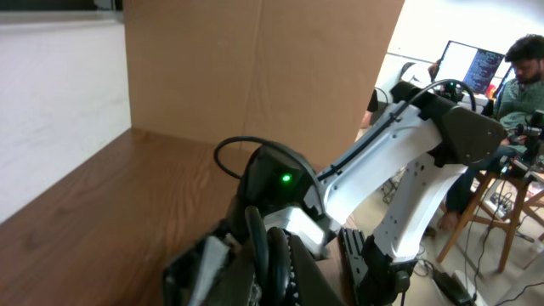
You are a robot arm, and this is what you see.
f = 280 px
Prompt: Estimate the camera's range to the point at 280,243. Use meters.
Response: It's roughly 0.081 meters from the lens.

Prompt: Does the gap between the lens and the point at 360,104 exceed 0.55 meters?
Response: yes

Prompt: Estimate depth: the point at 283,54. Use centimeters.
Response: That's 87.9 centimeters.

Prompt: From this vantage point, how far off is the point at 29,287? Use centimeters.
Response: 46.6 centimeters, roughly.

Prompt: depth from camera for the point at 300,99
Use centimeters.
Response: It's roughly 94.6 centimeters from the lens.

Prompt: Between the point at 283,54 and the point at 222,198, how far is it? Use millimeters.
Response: It's about 485 millimeters.

